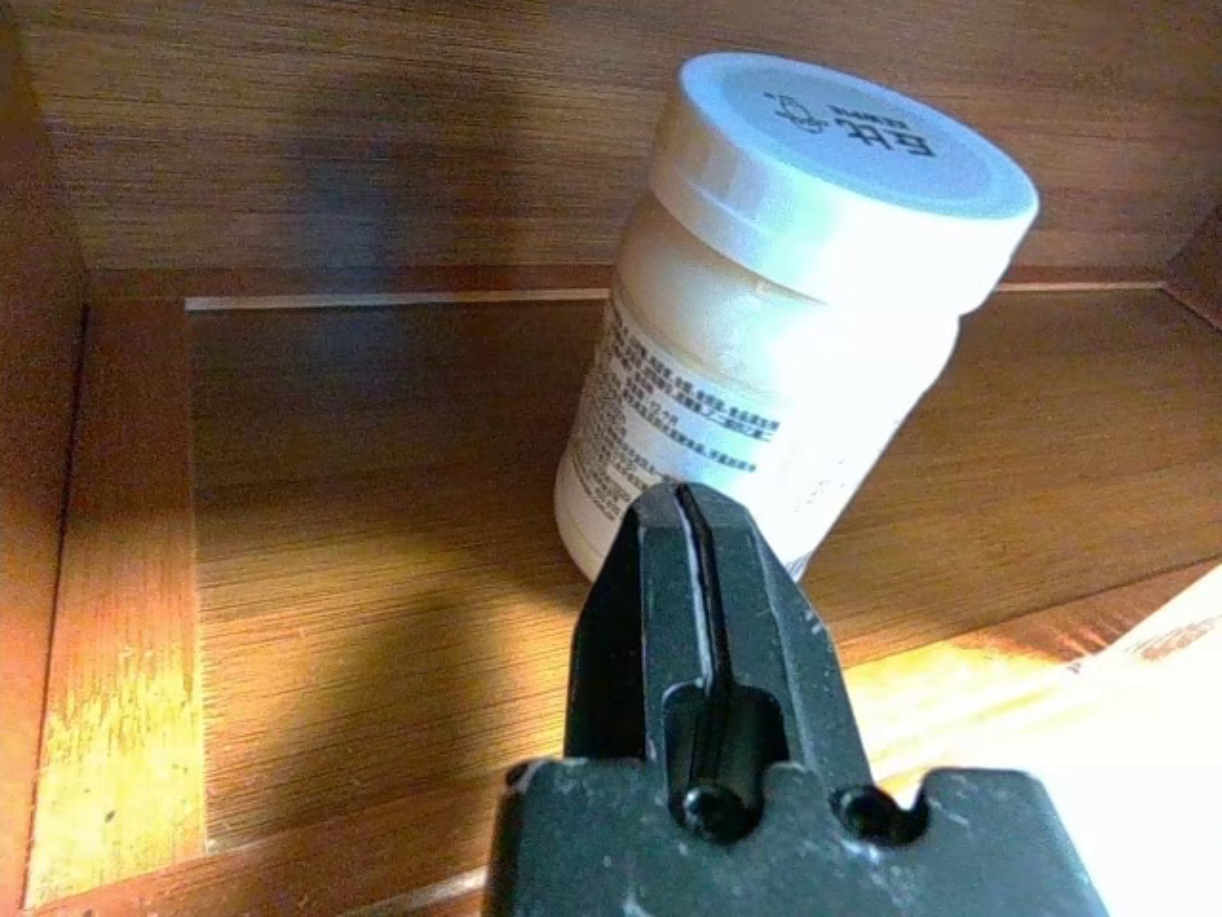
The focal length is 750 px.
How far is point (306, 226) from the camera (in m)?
0.230
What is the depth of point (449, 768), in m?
0.139
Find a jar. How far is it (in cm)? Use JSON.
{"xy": [812, 239], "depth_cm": 10.5}
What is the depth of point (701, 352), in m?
0.120
